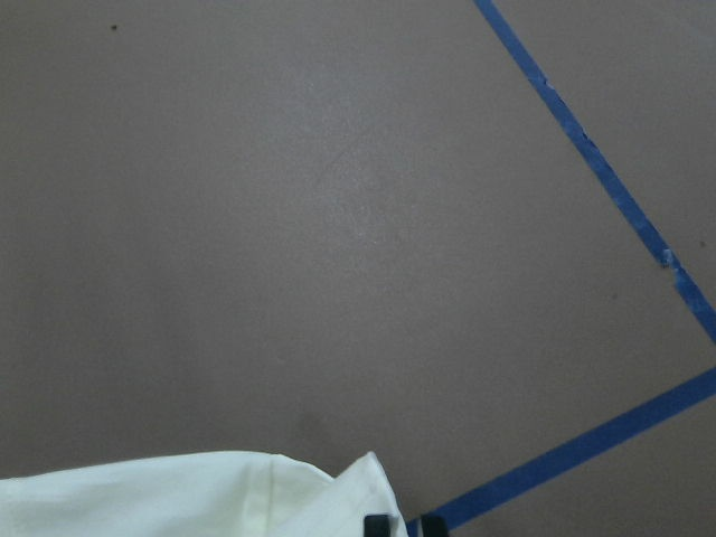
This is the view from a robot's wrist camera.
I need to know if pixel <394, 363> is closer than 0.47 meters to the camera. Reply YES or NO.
YES
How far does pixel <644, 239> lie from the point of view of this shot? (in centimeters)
Close to 25.8 centimeters.
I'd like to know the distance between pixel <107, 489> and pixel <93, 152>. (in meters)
Around 0.174 meters, point to point.
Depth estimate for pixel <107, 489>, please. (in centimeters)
I'd say 22.0 centimeters.
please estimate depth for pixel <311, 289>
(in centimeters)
25.3 centimeters from the camera.
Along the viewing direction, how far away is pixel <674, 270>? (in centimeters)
Roughly 25.2 centimeters.
